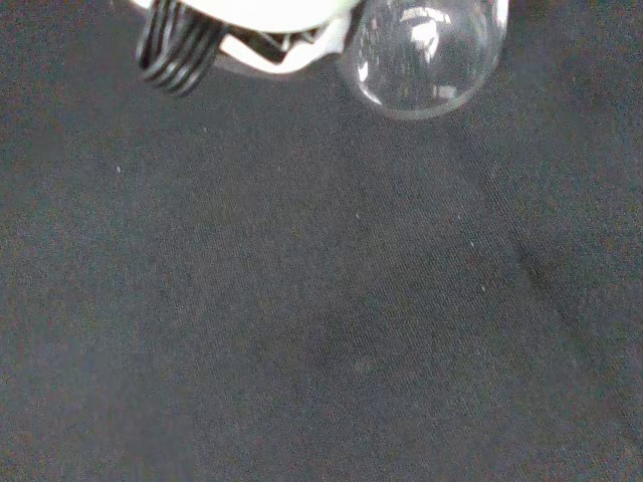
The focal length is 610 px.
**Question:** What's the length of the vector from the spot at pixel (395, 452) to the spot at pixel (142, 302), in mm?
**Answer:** ~87mm

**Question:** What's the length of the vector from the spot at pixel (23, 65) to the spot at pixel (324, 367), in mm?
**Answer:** ~175mm

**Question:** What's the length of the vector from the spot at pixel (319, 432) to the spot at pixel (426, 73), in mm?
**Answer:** ~109mm

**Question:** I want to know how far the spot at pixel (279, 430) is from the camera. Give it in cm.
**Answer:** Roughly 16.0cm from the viewpoint.

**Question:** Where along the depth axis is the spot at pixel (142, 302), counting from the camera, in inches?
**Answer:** The depth is 7.3in.

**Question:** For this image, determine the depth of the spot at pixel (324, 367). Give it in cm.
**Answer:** I'd estimate 16.4cm.

